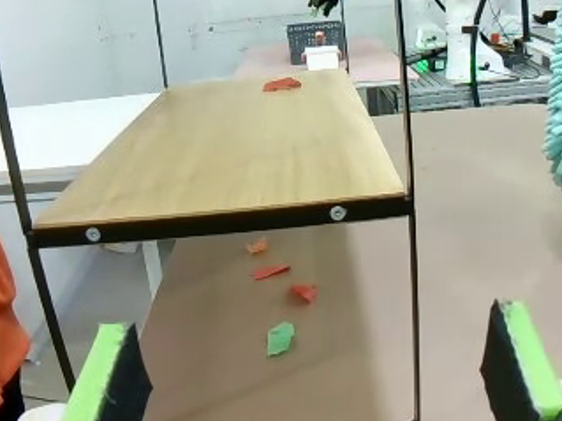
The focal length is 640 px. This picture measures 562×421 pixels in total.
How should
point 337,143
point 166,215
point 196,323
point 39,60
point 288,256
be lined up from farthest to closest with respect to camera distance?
point 39,60 → point 288,256 → point 196,323 → point 337,143 → point 166,215

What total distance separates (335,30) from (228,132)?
1.80 m

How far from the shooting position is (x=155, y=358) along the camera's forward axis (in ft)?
1.60

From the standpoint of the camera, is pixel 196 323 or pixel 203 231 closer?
pixel 203 231

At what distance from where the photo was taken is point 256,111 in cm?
52.3

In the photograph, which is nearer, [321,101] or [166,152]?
[166,152]

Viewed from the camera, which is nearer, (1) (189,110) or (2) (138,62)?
(1) (189,110)

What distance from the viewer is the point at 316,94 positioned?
1.831 feet

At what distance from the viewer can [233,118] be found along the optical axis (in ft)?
1.65

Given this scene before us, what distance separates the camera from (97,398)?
0.12 m

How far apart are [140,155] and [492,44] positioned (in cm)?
209.9

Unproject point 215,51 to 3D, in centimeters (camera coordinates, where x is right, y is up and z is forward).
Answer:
(-36.5, 88.5, 349.0)

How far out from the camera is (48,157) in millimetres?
1078

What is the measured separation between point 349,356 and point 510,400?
1.165ft

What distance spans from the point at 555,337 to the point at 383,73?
162.7 centimetres

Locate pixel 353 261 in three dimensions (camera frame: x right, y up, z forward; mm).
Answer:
(69, -50, 611)

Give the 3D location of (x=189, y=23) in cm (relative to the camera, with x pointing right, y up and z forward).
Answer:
(-51.3, 103.9, 343.8)

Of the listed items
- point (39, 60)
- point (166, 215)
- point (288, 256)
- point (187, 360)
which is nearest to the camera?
point (166, 215)

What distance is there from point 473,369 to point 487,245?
7.81 inches

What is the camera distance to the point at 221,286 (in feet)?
1.93

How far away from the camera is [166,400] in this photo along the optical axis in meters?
0.44

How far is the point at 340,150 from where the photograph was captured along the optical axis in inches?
15.37

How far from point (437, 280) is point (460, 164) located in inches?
12.50
